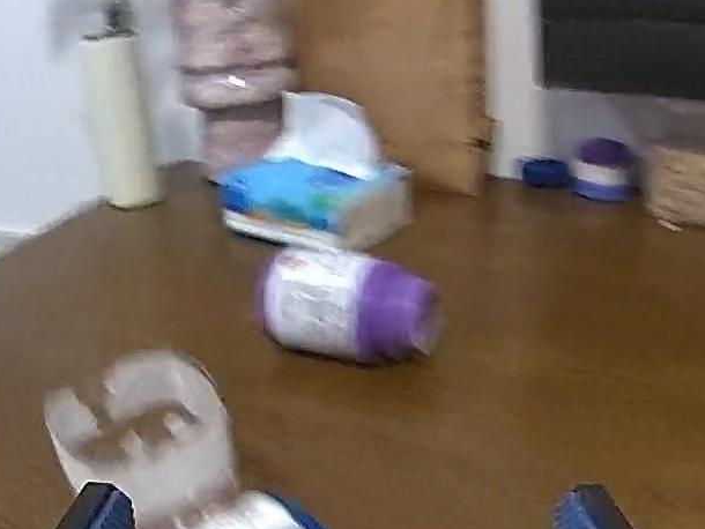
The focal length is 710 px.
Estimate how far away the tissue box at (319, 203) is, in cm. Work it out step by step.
Real size ≈ 17.0 cm
Edges: (220, 196), (410, 210)
Size in the image = sqrt((410 - 220)^2 + (210 - 196)^2) = 191 px
Distance from the camera = focal length * real size / size in the image = 710 * 17.0 / 191 = 63.2 cm
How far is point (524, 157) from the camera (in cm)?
74.1
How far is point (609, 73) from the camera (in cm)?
54.6
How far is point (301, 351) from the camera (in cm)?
46.0
